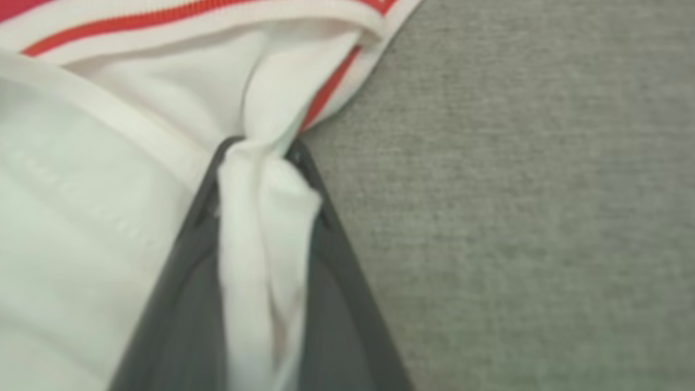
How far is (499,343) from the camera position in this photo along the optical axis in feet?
0.304

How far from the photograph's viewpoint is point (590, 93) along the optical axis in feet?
0.358

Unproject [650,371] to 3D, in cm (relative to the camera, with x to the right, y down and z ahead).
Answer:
(4.8, 2.8, 9.3)

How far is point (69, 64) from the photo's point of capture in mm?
95

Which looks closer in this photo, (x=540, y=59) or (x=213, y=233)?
(x=213, y=233)

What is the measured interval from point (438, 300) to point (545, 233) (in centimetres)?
2.4

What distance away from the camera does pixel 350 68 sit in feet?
0.332

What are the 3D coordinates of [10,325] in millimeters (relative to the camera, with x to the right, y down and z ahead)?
(-57, 22, 81)

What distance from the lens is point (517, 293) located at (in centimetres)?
9.5

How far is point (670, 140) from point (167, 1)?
0.343 feet

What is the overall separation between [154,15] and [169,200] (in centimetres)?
4.1

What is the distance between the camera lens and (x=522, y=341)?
0.305ft

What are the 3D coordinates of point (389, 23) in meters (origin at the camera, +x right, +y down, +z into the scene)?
(0.009, -0.038, 0.110)

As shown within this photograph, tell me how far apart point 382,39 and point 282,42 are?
2.1cm

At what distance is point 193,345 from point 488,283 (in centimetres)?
5.4

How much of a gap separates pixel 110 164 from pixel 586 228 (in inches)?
3.44

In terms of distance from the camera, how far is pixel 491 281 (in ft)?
0.314

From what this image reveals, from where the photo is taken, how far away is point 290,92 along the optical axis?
9.4cm

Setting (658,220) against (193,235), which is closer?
(193,235)

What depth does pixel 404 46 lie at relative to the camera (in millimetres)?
110

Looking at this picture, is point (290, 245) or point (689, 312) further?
point (689, 312)
